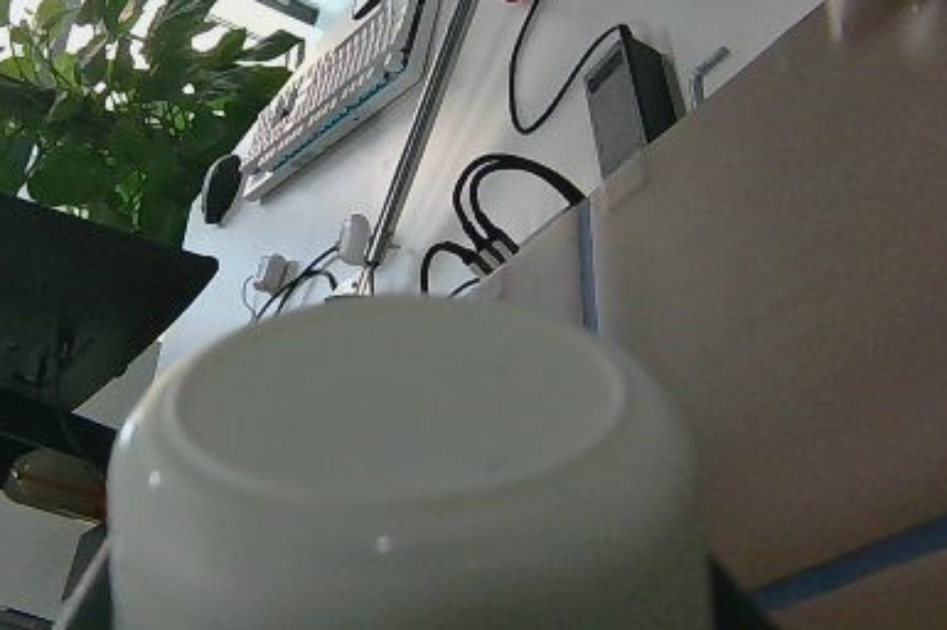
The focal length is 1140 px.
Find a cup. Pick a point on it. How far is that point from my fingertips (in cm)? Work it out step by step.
Where the fingertips would meet: pixel (394, 572), depth ~ 16.0 cm
Cup: pixel (407, 518), depth ~ 11.0 cm
Ahead = object depth - fingertip depth = 11.0 - 16.0 = -5.0 cm
Right of the fingertips ~ -0.2 cm
Down from the fingertips ~ -2.3 cm
Distance = sqrt(ahead**2 + right**2 + down**2) = sqrt((-5.0)**2 + (-0.2)**2 + (-2.3)**2) = 5.5 cm
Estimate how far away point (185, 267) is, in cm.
100.9
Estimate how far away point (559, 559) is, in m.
0.11
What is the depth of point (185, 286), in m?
1.03
